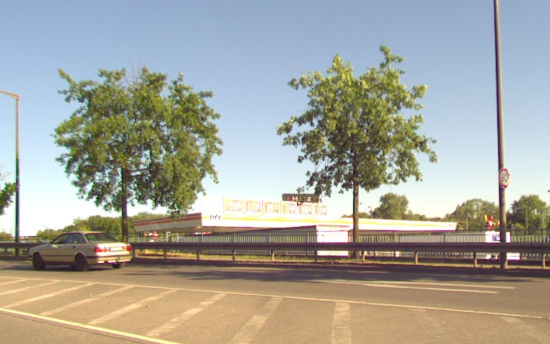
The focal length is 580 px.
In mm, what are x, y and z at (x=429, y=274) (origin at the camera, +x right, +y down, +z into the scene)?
(4557, 2930, 16583)

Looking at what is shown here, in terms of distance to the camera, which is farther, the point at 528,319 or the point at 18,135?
the point at 18,135

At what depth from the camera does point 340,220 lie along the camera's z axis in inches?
1823

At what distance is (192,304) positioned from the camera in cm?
1123

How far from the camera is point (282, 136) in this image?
19.2m

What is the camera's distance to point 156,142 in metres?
26.7

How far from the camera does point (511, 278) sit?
14.9m

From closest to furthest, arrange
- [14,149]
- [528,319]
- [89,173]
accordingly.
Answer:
[528,319], [89,173], [14,149]

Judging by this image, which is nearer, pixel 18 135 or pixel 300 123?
pixel 300 123

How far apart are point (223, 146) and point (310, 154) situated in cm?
1100

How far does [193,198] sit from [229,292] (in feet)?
46.2

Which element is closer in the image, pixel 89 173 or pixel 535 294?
pixel 535 294

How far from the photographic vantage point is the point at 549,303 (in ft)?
32.6

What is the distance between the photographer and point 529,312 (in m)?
8.86

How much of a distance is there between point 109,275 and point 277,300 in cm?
1028

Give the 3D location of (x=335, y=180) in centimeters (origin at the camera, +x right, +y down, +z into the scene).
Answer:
(224, 30, 2120)

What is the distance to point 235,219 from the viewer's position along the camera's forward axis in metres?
39.6

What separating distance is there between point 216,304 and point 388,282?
548cm

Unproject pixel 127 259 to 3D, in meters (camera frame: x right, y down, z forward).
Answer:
(-4.89, 2.87, 20.04)

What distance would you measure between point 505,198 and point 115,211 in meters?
21.0

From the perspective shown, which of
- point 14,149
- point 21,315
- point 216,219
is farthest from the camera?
point 216,219

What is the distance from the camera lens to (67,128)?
26.1 m

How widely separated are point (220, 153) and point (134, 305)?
1873 centimetres
